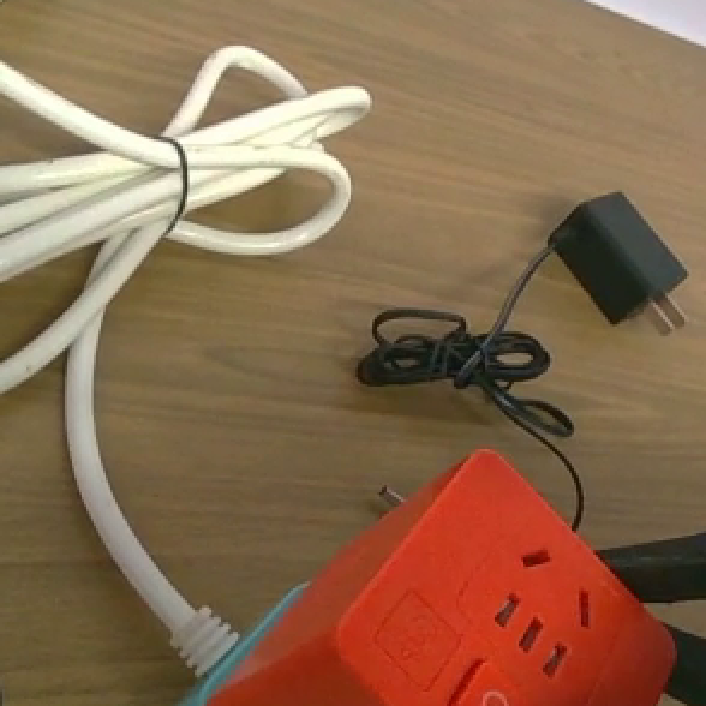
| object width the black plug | 1.5 in |
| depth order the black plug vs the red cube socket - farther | the black plug |
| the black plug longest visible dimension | 2.6 in |
